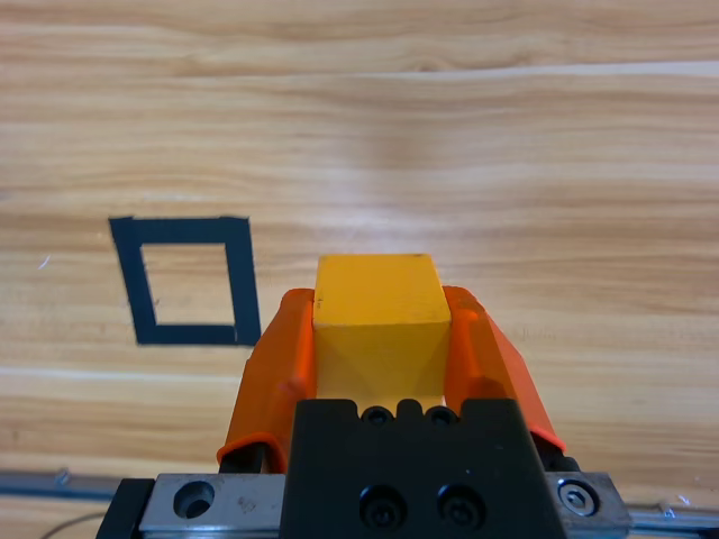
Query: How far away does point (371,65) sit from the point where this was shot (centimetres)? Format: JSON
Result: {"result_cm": 25.6}
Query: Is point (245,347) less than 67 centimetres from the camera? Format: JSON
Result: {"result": true}
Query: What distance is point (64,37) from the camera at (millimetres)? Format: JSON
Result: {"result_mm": 265}
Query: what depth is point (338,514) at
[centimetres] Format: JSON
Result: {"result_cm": 6.3}
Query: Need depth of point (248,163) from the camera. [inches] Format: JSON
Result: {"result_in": 11.2}
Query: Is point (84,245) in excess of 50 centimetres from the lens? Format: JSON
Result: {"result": false}
